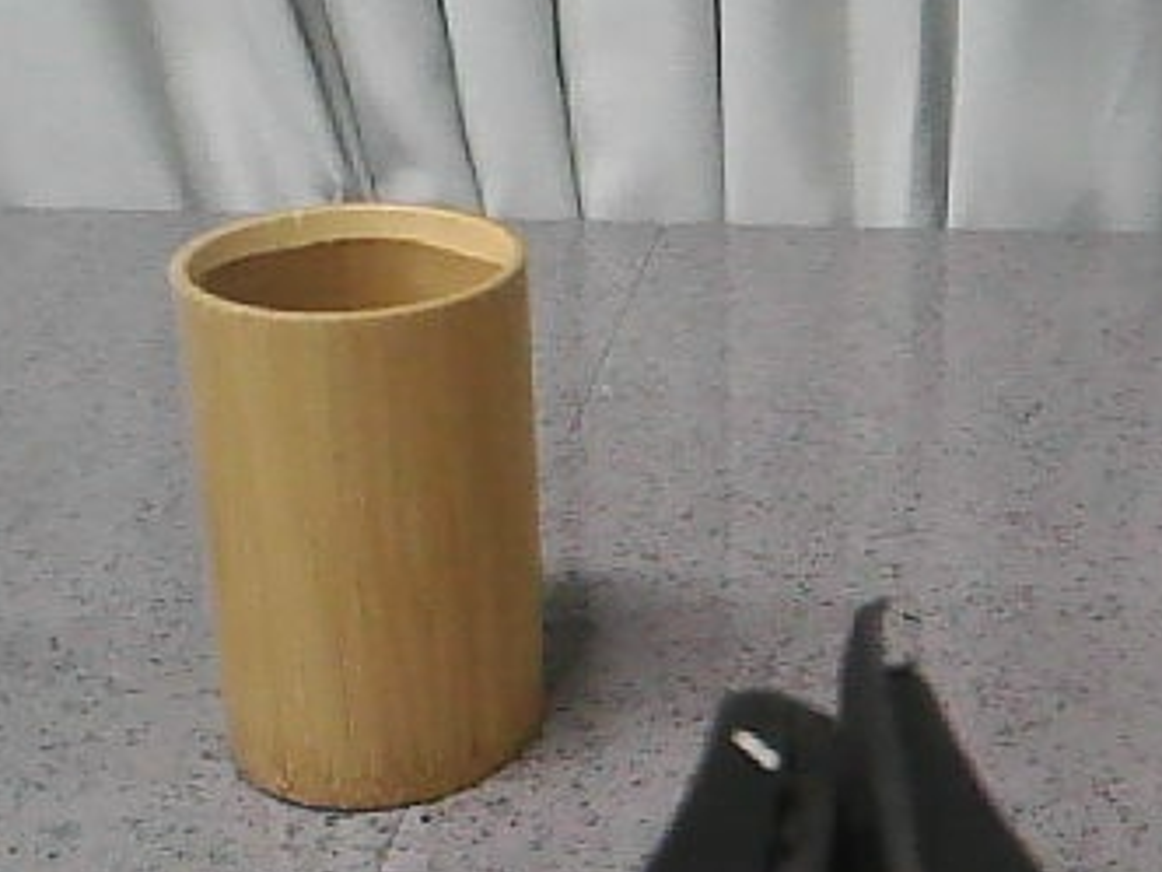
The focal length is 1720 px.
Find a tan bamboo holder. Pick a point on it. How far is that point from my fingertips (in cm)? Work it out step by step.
Where the fingertips would meet: at (841, 817), depth ≈ 11.7 cm
Tan bamboo holder: at (355, 334), depth ≈ 37.9 cm
Forward = object depth - fingertip depth = 37.9 - 11.7 = 26.2 cm
Right of the fingertips ≈ -10.0 cm
Down from the fingertips ≈ -3.4 cm
Total distance = sqrt(forward^2 + right^2 + down^2) = sqrt(26.2^2 + (-10.0)^2 + (-3.4)^2) = 28.2 cm
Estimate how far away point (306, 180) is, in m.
0.857
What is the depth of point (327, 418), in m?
0.386
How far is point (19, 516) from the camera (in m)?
0.566
